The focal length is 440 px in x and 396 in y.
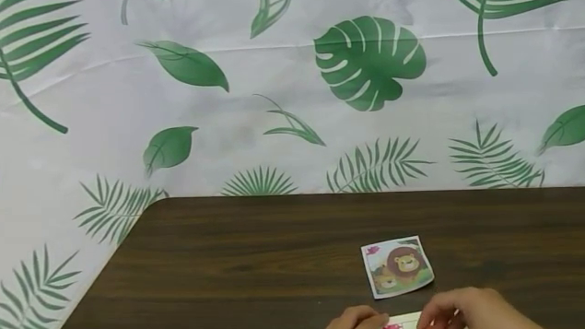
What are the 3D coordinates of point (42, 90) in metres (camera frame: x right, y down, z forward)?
(-0.278, -0.096, 0.571)

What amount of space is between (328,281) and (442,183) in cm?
24.0

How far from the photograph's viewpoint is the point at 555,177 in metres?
0.616

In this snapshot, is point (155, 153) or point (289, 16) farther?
point (155, 153)

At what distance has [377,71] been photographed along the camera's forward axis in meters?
0.576

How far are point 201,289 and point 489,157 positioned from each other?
0.441 metres

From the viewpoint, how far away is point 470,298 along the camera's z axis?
40.1cm

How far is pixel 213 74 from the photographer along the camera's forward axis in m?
0.628

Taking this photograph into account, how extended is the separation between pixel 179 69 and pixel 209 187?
21.7cm

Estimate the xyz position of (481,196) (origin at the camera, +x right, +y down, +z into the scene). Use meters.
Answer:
(0.293, 0.057, 0.652)

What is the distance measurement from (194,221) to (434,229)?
358 millimetres

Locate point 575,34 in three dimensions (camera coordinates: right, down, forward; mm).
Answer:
(357, -184, 491)

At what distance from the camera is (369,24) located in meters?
0.541

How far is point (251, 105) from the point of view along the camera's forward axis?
65.0cm

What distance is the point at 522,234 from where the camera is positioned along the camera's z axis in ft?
1.863

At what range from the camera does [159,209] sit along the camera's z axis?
76.2 centimetres

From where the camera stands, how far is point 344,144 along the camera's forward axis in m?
0.660

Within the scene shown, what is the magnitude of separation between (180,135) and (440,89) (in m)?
0.384

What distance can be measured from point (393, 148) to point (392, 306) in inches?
9.78
